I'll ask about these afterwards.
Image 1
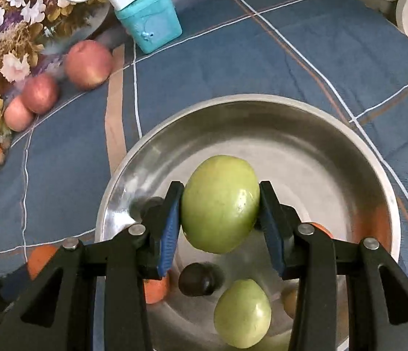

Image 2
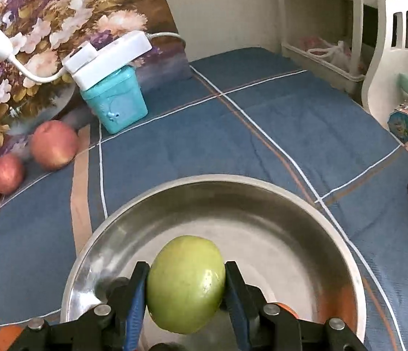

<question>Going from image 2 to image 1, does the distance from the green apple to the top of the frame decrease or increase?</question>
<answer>decrease</answer>
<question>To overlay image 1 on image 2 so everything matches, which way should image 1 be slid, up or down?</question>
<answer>down</answer>
